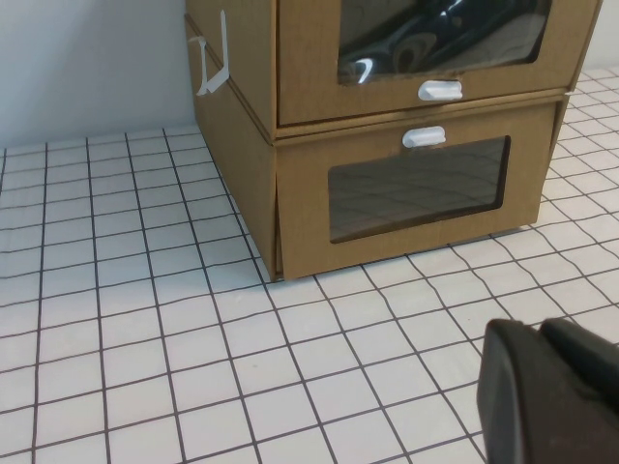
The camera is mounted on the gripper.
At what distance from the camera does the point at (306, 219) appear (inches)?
19.6

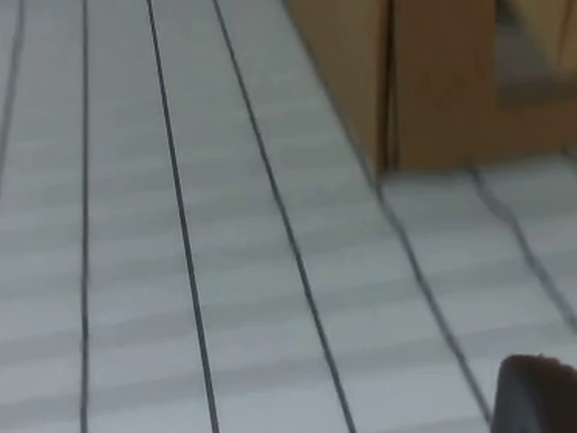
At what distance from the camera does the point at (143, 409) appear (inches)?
13.5

